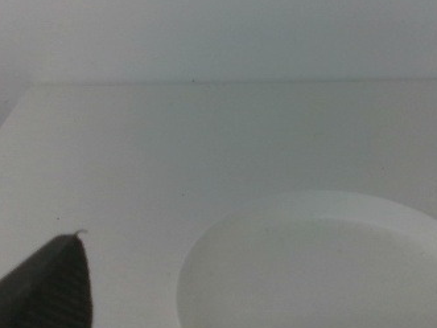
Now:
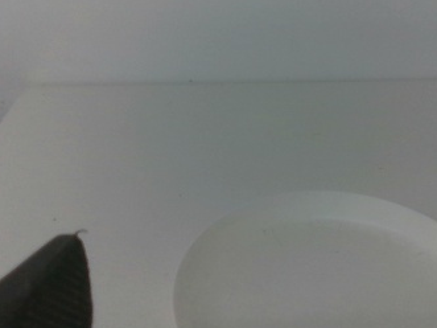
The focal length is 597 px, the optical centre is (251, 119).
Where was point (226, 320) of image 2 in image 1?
[229, 320]
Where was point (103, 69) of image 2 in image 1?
[106, 69]
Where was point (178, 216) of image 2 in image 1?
[181, 215]
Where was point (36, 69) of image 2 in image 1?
[39, 69]
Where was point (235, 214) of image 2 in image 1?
[238, 214]
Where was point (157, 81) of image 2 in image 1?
[160, 81]
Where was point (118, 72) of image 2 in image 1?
[120, 72]
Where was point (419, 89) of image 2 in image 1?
[421, 89]
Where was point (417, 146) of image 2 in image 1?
[420, 146]
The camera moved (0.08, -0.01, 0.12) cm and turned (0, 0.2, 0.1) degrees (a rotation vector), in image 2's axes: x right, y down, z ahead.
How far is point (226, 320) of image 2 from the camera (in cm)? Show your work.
In image 1: (229, 320)
Lens distortion: small
Corrected for the turn = (229, 320) rotated by (0, -0.2, -0.1) degrees = (227, 320)
Shift in x = 227 − 226 = 1 px, too small to triangulate
Estimated depth ≈ 34.6 cm
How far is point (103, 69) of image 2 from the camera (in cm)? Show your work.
In image 1: (106, 69)
Lens distortion: small
Corrected for the turn = (106, 69) rotated by (0, -0.2, -0.1) degrees = (104, 69)
Shift in x = 104 − 103 = 1 px, too small to triangulate
Estimated depth ≈ 63.8 cm
